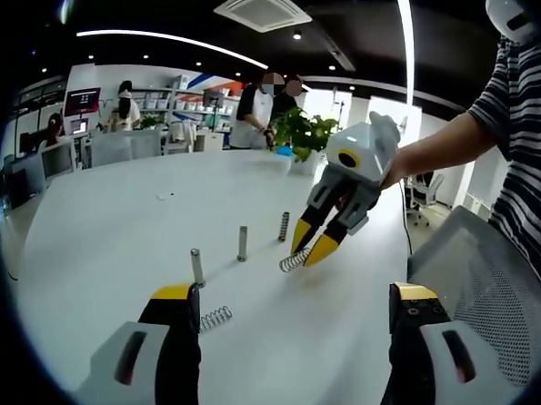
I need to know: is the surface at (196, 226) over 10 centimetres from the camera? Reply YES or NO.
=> YES
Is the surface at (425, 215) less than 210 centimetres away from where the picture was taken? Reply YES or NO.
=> NO
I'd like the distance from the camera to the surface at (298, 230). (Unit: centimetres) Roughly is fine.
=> 23
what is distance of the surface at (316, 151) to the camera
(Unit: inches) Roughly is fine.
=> 33
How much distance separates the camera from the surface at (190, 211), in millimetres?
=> 422
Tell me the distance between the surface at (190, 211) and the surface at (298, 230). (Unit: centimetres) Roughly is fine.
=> 29
